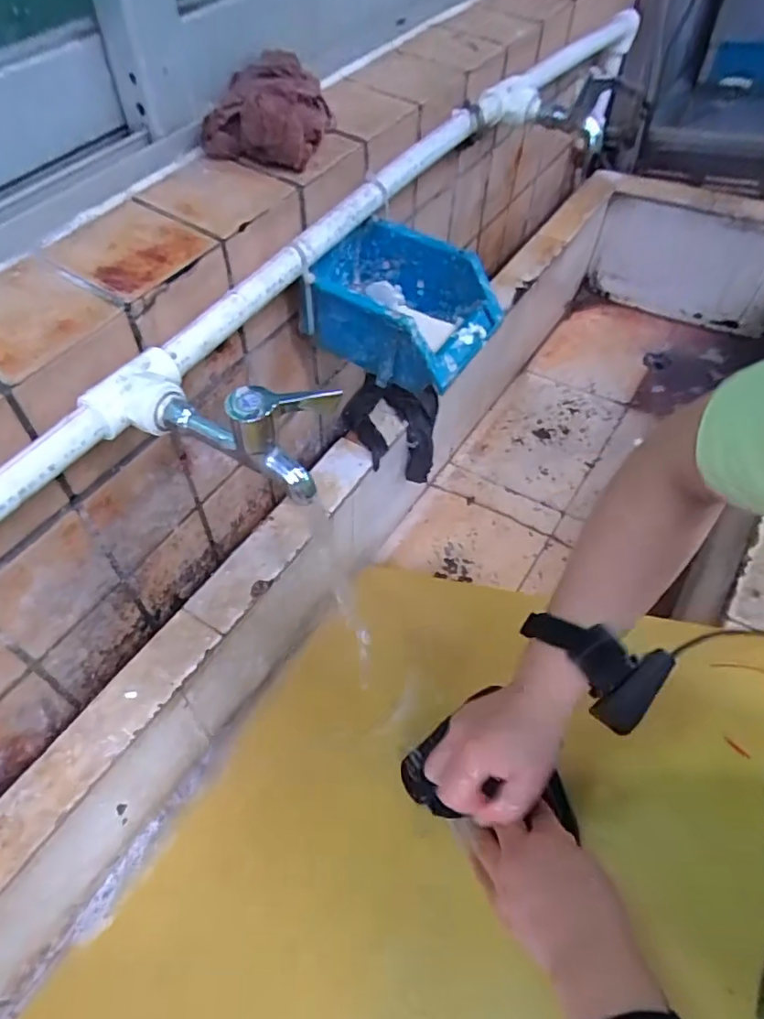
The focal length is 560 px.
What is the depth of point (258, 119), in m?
0.47
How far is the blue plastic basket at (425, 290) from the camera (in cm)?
53.3
